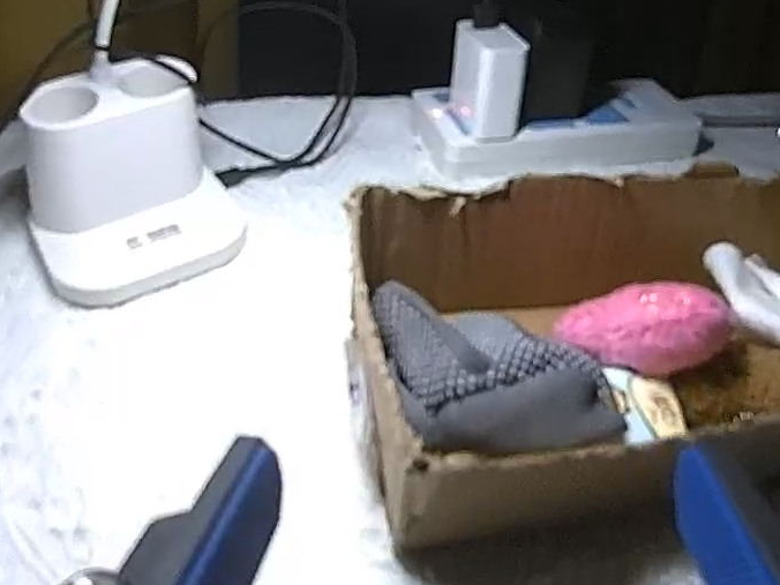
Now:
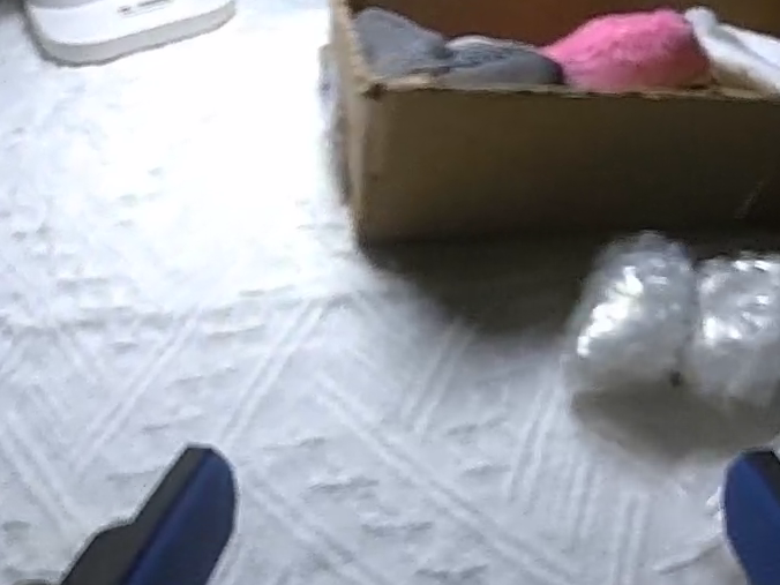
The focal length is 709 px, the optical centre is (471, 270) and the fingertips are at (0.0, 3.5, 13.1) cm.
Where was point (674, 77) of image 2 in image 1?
[702, 359]
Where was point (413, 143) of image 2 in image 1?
[455, 497]
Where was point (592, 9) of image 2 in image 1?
[619, 265]
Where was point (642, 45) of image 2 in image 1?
[673, 333]
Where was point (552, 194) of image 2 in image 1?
[585, 505]
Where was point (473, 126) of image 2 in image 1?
[514, 481]
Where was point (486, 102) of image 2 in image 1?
[528, 469]
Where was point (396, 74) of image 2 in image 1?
[434, 419]
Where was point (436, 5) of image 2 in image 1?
[460, 270]
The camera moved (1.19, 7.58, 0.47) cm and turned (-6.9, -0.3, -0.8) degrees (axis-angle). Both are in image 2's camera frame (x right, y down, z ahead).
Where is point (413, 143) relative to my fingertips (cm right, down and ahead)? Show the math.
Same point in image 1: (455, 497)
Lens distortion: small
Corrected for the turn = (455, 497) rotated by (6.9, 0.3, 0.8) degrees = (457, 406)
Shift in y = 406 - 143 = 263 px
Pixels from centre = 406 - 270 = 136 px
Depth = (focal length * move down - pixels from centre * move ahead) / shift = (709 * 7.58 - 136 * 0.47) / 263 = (5374.22 - 63.92) / 263 = 5310.3 / 263 = 20.2 cm
Right of the camera = (x - centre x) * depth / focal length = (413 - 471) * 20.2 / 709 = -1.7 cm
Down from the camera = (y - centre y) * depth / focal length = (143 - 270) * 20.2 / 709 = -3.6 cm
Offset = (right, down, depth) - fingertips = (-1.7, -3.6, 20.2) - (0.0, 3.5, 13.1) = (-1.7, -7.1, 7.1) cm
Between the fingers? no
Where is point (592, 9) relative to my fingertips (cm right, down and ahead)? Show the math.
Same point in image 1: (619, 265)
Lens distortion: too large to triangulate
Depth: about 31.1 cm
Right of the camera: about 5.6 cm
Down from the camera: about -12.1 cm
Offset = (right, down, depth) - fingertips = (5.6, -12.1, 31.1) - (0.0, 3.5, 13.1) = (5.6, -15.6, 18.0) cm
Between the fingers? no
